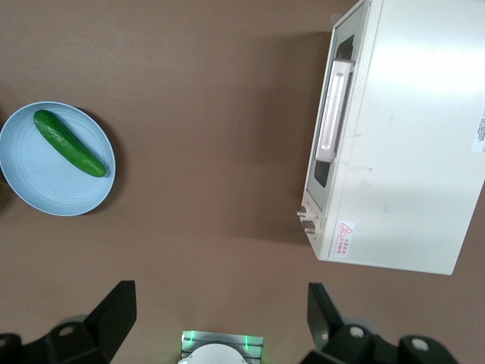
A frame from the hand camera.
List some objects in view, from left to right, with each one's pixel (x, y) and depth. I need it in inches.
light blue plate: [42, 178], 23.4 in
green cucumber: [51, 127], 21.1 in
white toaster oven: [395, 177], 15.3 in

